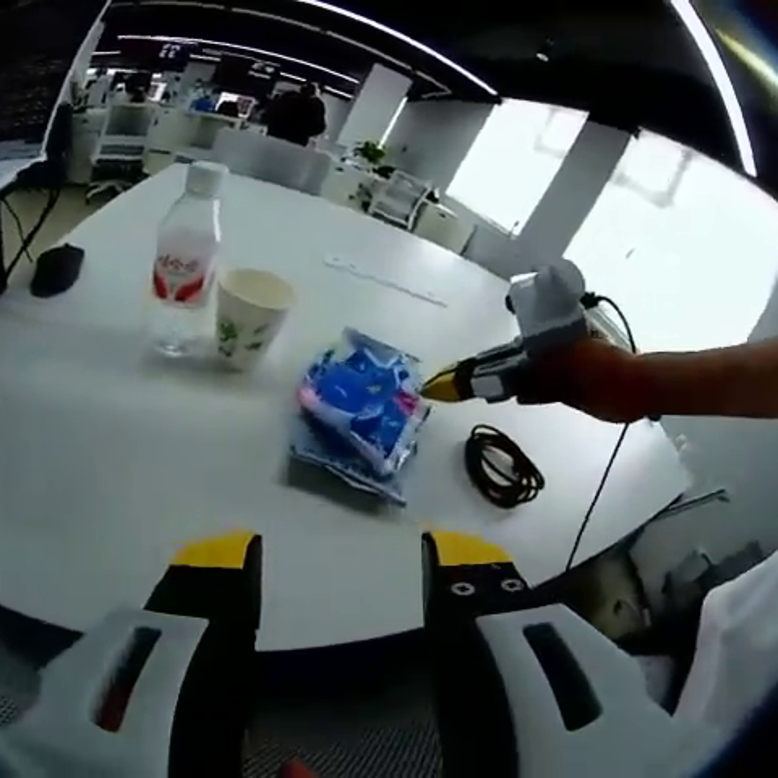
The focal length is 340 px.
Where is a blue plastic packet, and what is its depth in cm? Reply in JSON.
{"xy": [359, 389], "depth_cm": 32.7}
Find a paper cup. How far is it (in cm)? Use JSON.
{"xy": [258, 308], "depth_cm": 26.3}
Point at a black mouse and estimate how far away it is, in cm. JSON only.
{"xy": [57, 274], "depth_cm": 26.9}
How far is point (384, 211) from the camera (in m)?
3.154
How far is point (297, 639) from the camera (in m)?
0.168
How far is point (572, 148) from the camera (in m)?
2.155
